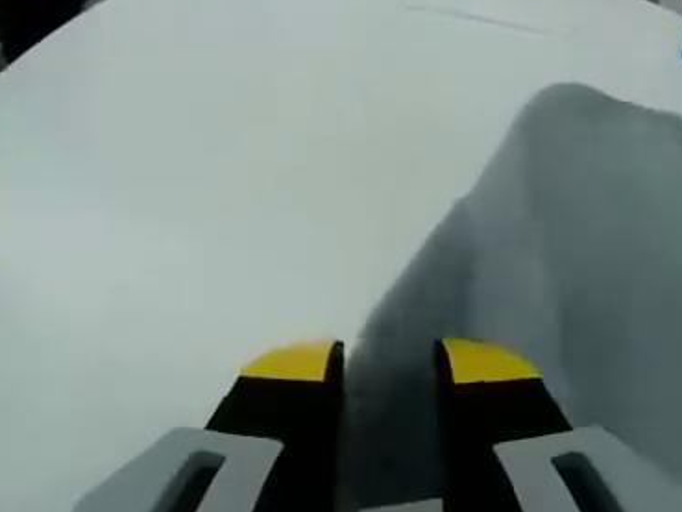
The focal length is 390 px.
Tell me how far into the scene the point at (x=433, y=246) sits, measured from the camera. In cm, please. It's 18 centimetres away.
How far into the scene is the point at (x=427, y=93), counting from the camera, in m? Roughly 0.26 metres.
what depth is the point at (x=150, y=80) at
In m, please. Estimated at 0.27 metres.
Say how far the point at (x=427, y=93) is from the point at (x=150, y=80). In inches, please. It's about 9 inches.
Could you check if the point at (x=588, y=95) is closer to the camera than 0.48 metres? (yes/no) yes
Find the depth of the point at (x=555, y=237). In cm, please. I'd say 17 centimetres.
